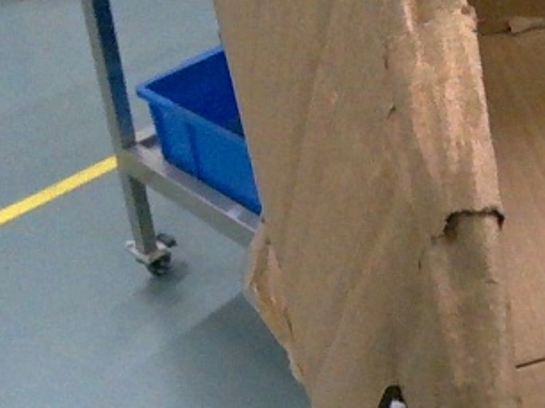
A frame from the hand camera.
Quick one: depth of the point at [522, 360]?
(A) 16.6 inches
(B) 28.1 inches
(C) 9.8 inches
(C)

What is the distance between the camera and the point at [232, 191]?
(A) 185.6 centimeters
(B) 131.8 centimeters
(B)

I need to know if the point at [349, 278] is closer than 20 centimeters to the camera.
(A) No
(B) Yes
(B)

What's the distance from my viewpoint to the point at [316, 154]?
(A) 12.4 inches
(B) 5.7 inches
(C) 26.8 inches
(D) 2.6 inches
(B)

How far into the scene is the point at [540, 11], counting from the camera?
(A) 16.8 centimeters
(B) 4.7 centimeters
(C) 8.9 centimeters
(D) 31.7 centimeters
(D)

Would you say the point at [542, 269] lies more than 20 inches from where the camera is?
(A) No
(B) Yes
(A)

